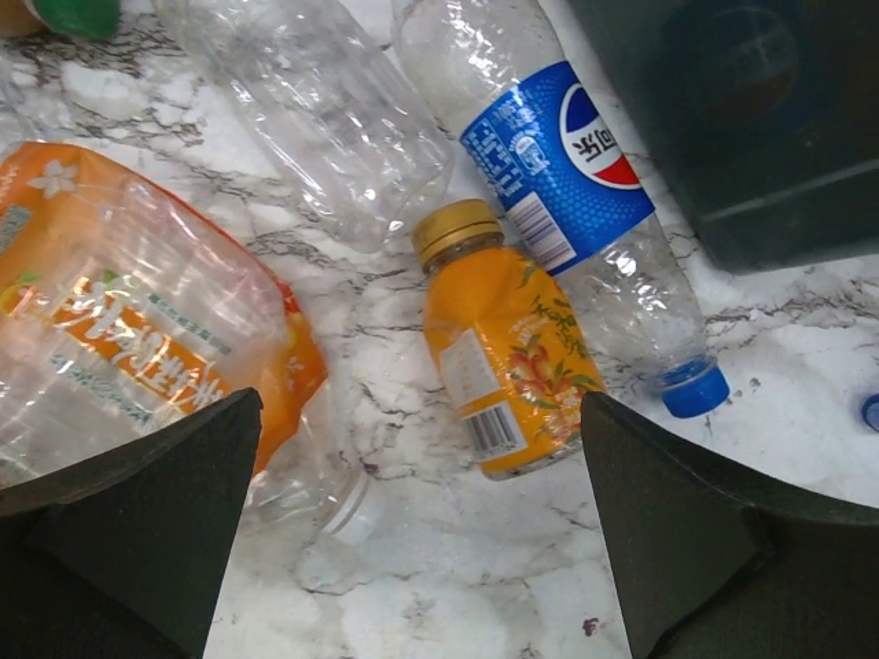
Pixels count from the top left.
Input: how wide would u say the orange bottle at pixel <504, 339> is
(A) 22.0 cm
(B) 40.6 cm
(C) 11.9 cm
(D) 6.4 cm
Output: D
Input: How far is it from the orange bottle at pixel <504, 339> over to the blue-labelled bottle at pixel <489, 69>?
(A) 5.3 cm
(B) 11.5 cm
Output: B
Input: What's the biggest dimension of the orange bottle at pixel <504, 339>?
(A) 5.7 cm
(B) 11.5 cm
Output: B
